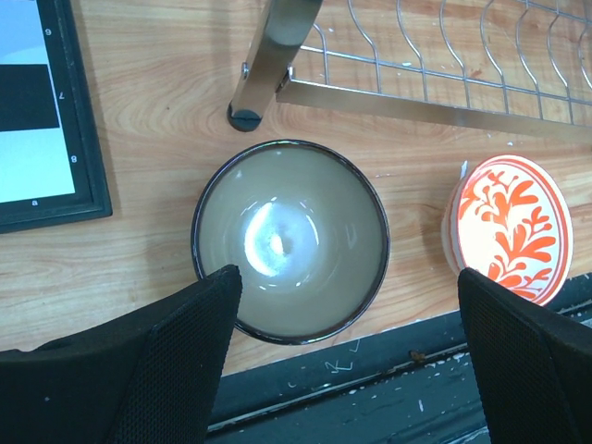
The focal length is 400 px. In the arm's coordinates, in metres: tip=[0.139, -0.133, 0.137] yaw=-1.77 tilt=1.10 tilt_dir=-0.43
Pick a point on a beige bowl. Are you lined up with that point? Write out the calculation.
Beige bowl: pixel (289, 222)
Spot straight below the gripper: (271, 283)
Error right in the image ≈ 0.009 m
Error up in the image ≈ 0.041 m
Image right, in the arm's axes = (cos(yaw), sin(yaw)) = (cos(-1.77), sin(-1.77)) = (-0.198, -0.980)
Image up, in the arm's axes = (-sin(yaw), cos(yaw)) = (0.980, -0.198)
Move = error right × image right + error up × image up = 0.009 × (-0.198, -0.980) + 0.041 × (0.980, -0.198) = (0.038, -0.017) m
Target = tip + move = (0.139, -0.133) + (0.038, -0.017) = (0.177, -0.150) m
Distance to move = √(0.038² + (-0.017)²) = 0.042 m
Lined up (within 0.02 m)? 0.042 ≥ 0.02, so no
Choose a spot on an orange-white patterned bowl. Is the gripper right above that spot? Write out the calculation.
Orange-white patterned bowl: pixel (507, 233)
Spot straight below the gripper: (271, 283)
Error right in the image ≈ 0.195 m
Error up in the image ≈ 0.048 m
Image right, in the arm's axes = (cos(yaw), sin(yaw)) = (cos(-1.77), sin(-1.77)) = (-0.198, -0.980)
Image up, in the arm's axes = (-sin(yaw), cos(yaw)) = (0.980, -0.198)
Move = error right × image right + error up × image up = 0.195 × (-0.198, -0.980) + 0.048 × (0.980, -0.198) = (0.008, -0.201) m
Target = tip + move = (0.139, -0.133) + (0.008, -0.201) = (0.147, -0.334) m
Distance to move = √(0.008² + (-0.201)²) = 0.201 m
Lined up (within 0.02 m)? 0.201 ≥ 0.02, so no
